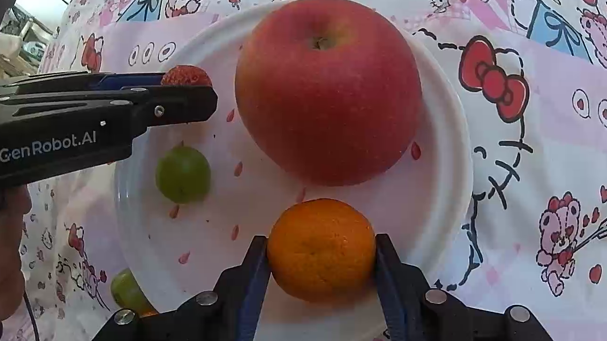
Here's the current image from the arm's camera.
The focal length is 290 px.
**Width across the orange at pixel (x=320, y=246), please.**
3.9 cm

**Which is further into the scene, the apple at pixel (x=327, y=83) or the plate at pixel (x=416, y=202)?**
the plate

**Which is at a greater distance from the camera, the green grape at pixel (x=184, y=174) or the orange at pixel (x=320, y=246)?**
the green grape

